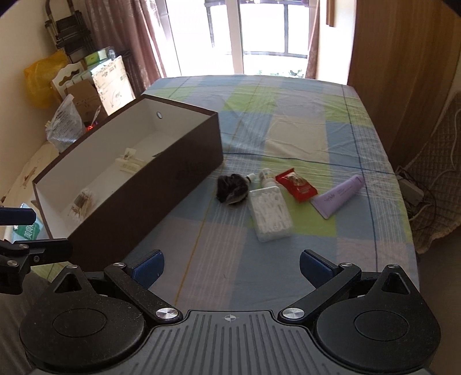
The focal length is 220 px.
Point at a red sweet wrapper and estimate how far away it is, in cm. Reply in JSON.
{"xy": [296, 185], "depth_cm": 36.2}
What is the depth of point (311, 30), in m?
1.140
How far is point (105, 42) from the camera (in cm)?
136.7
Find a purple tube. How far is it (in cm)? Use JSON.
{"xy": [330, 201], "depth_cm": 35.1}
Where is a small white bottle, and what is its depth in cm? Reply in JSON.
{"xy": [266, 175], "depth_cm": 38.4}
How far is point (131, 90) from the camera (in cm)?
139.0
